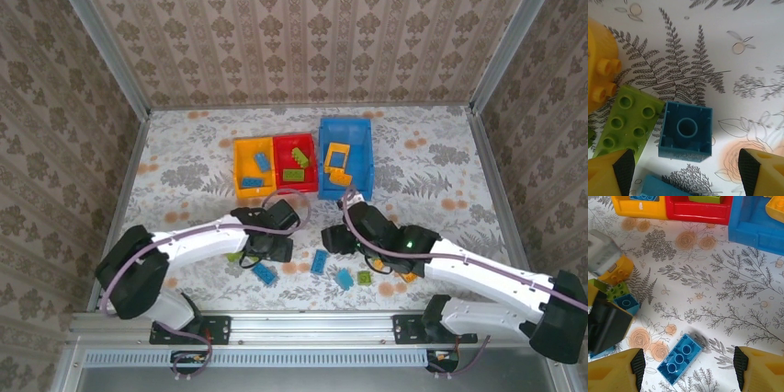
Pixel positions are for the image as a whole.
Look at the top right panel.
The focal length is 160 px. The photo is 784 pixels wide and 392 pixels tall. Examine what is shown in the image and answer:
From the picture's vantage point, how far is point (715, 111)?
0.120m

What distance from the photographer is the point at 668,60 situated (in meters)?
0.110

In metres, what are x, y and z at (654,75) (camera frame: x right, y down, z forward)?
(-0.022, -0.016, 0.112)

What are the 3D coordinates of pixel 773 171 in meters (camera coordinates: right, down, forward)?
(0.036, 0.030, 0.065)

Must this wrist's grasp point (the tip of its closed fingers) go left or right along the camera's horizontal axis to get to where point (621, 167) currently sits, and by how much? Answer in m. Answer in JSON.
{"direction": "left", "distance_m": 0.032}

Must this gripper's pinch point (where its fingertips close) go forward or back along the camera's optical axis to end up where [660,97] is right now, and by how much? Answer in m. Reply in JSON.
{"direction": "forward", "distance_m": 0.022}

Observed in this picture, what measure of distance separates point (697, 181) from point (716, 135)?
4.5 centimetres

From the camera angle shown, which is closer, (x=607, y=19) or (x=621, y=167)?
(x=621, y=167)

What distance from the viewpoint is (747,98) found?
119 mm

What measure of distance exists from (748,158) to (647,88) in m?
0.078

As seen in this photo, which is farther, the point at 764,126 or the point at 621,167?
the point at 764,126

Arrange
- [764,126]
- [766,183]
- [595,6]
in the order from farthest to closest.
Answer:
[764,126]
[595,6]
[766,183]

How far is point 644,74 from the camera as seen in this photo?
0.367ft

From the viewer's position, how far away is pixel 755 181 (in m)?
0.073

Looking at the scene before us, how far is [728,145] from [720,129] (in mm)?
16

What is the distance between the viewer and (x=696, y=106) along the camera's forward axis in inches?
4.21

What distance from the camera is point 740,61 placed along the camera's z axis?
11.3cm

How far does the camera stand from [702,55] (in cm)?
11.1

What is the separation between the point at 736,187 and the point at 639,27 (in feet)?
0.486

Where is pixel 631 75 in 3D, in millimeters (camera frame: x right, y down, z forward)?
(-39, -16, 112)

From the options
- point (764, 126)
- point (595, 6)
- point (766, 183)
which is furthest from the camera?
point (764, 126)

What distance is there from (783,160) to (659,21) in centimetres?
10.6

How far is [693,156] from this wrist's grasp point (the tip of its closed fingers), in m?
0.011

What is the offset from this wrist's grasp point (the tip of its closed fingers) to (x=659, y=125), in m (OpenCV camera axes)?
(-0.020, -0.013, 0.027)

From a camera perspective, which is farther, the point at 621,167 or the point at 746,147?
the point at 746,147

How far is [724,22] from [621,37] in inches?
2.75

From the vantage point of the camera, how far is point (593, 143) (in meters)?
0.122
